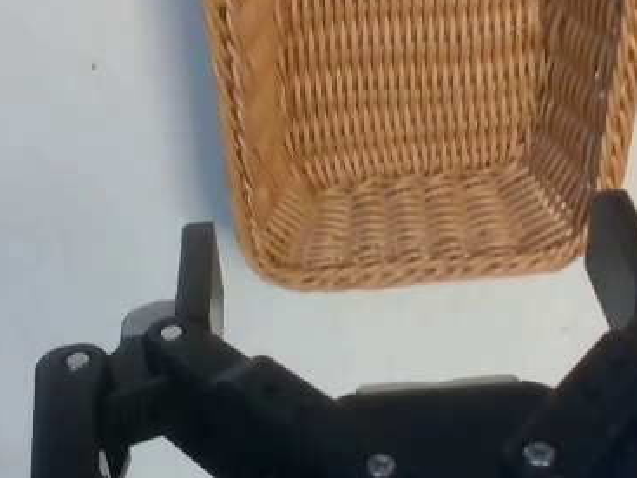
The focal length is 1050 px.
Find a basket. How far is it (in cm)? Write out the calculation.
Pixel: (429, 94)
Endpoints: (221, 113), (634, 113)
Apparent span = 634 - 221 = 413 px
Physical span ~ 20.0 cm
Distance from the camera = focal length * physical span / apparent span = 1050 * 20.0 / 413 = 50.8 cm
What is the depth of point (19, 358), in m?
0.698
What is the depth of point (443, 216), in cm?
59.1
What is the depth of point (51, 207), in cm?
61.5
